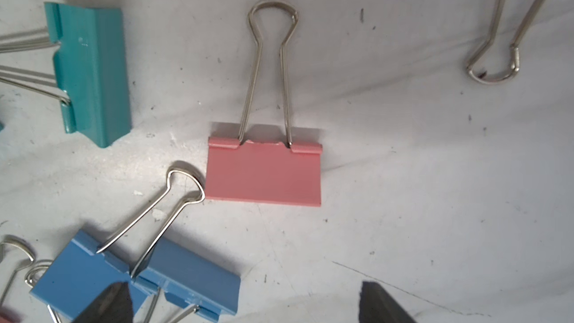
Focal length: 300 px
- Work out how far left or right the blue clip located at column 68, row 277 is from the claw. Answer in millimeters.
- left: 89mm
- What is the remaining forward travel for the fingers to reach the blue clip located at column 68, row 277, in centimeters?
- 3.9cm
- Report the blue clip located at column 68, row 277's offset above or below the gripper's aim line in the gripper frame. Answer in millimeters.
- down: 41mm
